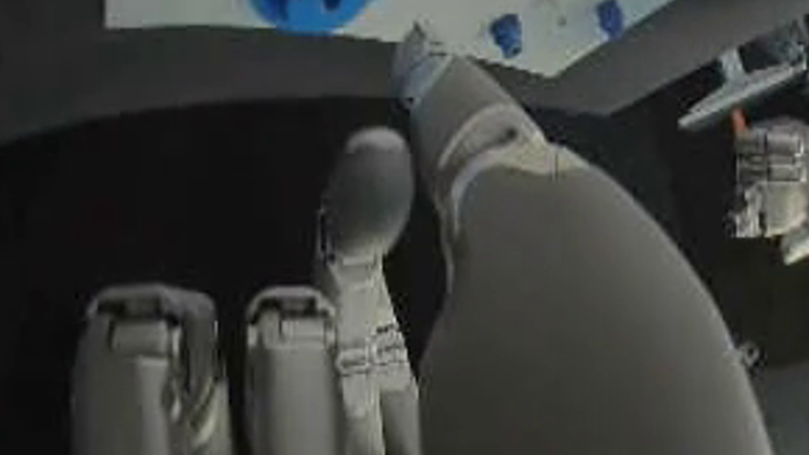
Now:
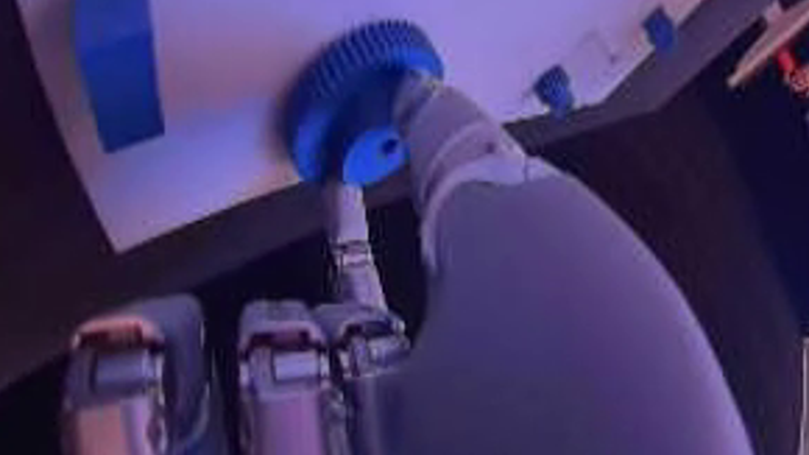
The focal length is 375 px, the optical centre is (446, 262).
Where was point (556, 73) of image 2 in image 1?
[511, 21]
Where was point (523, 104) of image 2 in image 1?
[478, 42]
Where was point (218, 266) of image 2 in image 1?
[178, 99]
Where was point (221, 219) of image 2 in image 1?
[195, 44]
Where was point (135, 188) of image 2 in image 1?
out of view
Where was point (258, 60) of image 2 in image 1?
out of view
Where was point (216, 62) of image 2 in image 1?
out of view
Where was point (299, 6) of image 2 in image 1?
out of view
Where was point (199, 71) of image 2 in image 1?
out of view
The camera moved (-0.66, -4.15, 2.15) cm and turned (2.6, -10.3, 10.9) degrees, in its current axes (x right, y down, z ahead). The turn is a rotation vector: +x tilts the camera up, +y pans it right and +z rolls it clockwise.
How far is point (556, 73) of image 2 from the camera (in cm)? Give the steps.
Same point in image 1: (511, 21)
Lens distortion: too large to triangulate
Depth ~ 21.1 cm
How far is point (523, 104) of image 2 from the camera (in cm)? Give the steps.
Same point in image 1: (478, 42)
Lens distortion: too large to triangulate
Depth ~ 23.6 cm
